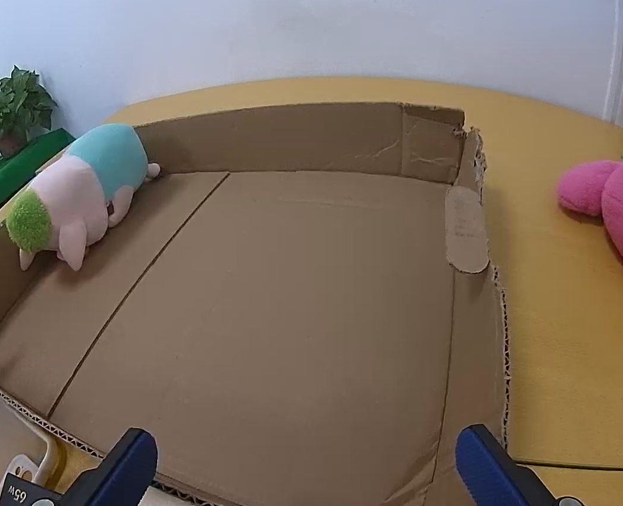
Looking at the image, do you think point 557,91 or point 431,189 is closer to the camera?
point 431,189

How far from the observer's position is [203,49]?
0.812m

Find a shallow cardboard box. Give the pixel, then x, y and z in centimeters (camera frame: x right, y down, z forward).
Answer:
(281, 133), at (-3.2, -13.2, 38.1)

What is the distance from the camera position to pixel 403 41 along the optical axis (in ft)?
2.279

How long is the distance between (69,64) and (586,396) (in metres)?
1.406

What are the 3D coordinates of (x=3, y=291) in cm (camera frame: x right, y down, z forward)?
(-33.1, 2.2, 28.6)

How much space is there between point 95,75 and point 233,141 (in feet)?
2.943

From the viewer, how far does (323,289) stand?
259 millimetres

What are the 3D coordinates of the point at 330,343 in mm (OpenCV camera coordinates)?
(12, 56, 221)

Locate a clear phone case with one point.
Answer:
[3, 446]

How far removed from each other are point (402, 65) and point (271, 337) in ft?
2.429

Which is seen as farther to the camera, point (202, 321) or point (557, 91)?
point (557, 91)

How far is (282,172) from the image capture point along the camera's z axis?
0.401 metres

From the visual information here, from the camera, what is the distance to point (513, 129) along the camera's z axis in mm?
501

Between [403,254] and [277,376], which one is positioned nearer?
[277,376]

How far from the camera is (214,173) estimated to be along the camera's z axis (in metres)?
0.425

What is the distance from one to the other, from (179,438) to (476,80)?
0.854 m

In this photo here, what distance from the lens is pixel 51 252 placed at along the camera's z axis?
0.345 metres

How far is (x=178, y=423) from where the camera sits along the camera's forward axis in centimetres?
18.7
